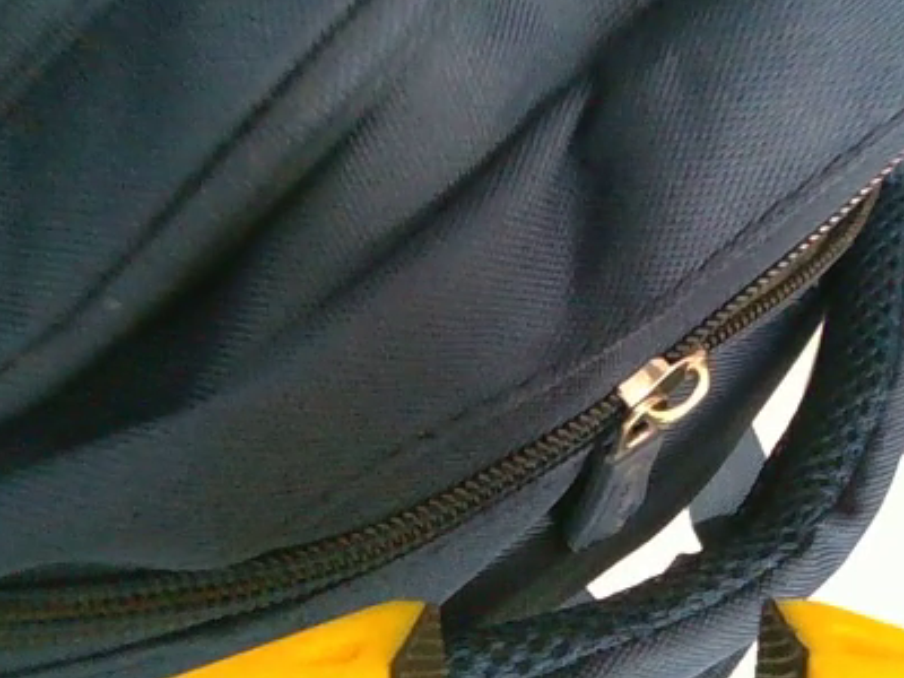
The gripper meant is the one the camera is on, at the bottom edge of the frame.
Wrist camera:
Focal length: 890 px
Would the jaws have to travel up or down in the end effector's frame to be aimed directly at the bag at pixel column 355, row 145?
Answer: up
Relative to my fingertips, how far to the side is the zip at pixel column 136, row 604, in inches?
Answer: left 2
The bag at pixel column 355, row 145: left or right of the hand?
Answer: left
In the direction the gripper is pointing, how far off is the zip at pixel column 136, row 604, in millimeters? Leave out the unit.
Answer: 13
